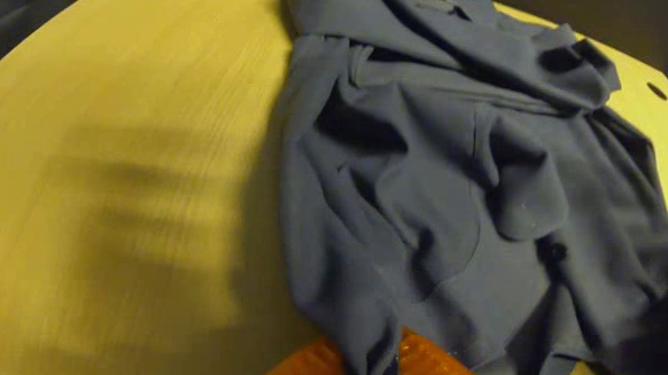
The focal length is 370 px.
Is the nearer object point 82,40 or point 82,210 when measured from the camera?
point 82,210

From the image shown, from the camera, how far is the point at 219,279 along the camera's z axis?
0.182 metres

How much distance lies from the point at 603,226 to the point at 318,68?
10.13 inches

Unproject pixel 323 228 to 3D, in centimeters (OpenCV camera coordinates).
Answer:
(-0.6, 2.3, 17.8)

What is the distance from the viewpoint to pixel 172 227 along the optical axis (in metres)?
0.197

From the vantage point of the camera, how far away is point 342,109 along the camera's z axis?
0.753 feet

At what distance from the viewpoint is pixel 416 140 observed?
0.227 metres

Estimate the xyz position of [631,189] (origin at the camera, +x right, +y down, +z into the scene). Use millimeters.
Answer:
(262, 7, 248)

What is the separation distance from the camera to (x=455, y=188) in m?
0.221

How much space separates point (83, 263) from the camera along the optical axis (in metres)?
0.173

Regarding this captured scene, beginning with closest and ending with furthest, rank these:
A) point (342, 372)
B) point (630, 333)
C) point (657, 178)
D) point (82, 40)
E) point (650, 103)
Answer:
point (342, 372)
point (630, 333)
point (657, 178)
point (82, 40)
point (650, 103)

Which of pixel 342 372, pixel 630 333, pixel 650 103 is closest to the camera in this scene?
pixel 342 372

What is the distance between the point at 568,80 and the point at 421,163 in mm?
217

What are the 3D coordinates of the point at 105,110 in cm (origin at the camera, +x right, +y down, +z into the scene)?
(-18.3, -6.5, 24.4)

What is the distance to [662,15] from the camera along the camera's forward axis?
1.271ft

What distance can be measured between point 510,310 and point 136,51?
0.387 metres

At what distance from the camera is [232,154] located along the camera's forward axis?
0.770 ft

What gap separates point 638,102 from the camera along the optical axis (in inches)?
15.32

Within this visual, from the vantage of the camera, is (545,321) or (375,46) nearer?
(545,321)

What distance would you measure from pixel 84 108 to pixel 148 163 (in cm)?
10.1

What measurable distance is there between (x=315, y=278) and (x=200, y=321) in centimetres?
6.8

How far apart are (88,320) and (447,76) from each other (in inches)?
13.41

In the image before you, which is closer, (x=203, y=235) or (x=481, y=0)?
(x=203, y=235)
